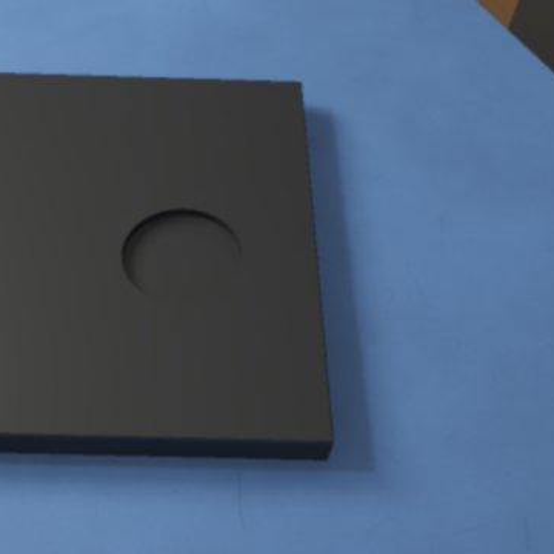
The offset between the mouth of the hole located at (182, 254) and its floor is 0.3cm.
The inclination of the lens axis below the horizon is 53 degrees.
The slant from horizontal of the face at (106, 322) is 0 degrees.
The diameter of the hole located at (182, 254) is 3.8cm.
